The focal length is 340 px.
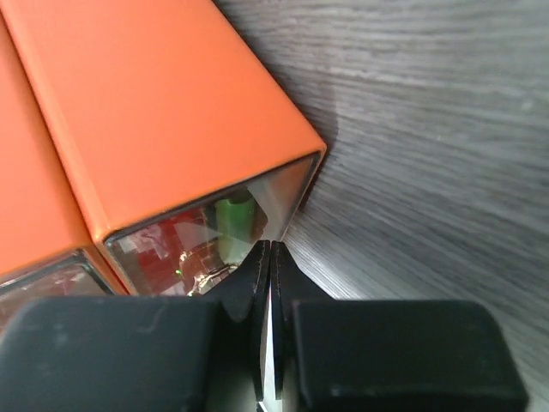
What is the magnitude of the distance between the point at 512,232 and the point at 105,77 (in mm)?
115

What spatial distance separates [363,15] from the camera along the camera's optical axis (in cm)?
8.1

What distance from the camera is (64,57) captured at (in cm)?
10.2

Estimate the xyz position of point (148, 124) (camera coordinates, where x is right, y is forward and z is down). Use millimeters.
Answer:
(-36, 95, -23)

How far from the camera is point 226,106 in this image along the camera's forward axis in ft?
0.34

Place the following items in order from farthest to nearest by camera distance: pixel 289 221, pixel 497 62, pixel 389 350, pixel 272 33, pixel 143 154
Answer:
pixel 289 221 → pixel 272 33 → pixel 143 154 → pixel 497 62 → pixel 389 350

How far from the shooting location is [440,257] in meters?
0.09

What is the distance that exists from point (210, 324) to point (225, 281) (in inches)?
2.21

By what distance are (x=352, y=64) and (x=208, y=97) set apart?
45 millimetres

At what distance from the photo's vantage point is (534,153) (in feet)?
0.20

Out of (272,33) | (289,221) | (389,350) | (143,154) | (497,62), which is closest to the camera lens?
(389,350)

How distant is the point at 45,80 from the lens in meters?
0.10

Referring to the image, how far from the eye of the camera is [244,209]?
11.3 centimetres

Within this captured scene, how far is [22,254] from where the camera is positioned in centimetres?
7.6

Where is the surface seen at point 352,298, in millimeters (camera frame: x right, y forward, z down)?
(32, 140, 39)

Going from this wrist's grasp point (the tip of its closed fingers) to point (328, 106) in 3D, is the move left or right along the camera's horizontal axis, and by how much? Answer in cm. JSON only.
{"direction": "right", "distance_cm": 1.9}

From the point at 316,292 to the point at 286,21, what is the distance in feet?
0.28

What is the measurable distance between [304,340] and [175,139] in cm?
7.4

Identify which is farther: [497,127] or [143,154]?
[143,154]

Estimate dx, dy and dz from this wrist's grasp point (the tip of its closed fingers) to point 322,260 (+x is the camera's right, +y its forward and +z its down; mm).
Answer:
(24, 1, 7)

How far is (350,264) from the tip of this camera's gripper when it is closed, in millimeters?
37

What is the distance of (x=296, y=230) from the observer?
16.2cm

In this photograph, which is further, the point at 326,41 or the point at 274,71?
the point at 274,71

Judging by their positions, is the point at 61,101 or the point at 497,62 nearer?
the point at 497,62

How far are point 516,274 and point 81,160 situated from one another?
0.11 m

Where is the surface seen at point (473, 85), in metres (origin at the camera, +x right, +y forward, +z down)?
(0.039, 0.065, -0.024)
